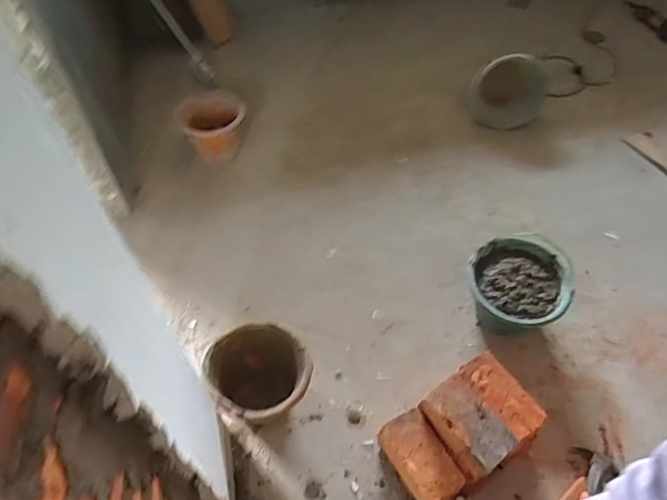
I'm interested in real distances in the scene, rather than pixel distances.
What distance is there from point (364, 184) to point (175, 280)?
0.720m

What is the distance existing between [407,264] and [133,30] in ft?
4.151

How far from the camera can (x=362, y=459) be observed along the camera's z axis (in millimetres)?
1245

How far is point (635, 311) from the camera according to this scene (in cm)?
150.3

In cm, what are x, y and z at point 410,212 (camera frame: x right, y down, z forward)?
(26.5, -12.8, 175.5)

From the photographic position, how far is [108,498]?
1.800 ft

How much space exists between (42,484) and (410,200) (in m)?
1.489

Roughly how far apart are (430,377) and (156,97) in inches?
58.71

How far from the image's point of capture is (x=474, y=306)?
1.447 metres

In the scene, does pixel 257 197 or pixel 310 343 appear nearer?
pixel 310 343

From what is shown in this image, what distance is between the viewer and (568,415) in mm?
1285

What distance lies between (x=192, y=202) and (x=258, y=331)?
55.3cm

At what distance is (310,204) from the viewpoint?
1632 mm

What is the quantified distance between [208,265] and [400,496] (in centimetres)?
85.3

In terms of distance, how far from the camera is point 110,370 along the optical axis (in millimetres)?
555

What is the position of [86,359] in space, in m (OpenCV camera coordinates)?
(-0.249, 0.110, 0.517)

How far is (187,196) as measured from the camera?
62.26 inches

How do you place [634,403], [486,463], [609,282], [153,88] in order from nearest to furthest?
[486,463], [634,403], [609,282], [153,88]

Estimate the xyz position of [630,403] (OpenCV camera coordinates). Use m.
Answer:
(0.772, 0.399, 1.334)

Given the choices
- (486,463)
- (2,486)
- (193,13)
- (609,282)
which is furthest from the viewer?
(193,13)

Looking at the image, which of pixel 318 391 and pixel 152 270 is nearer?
pixel 318 391

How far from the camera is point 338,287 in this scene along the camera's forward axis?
155.8 cm
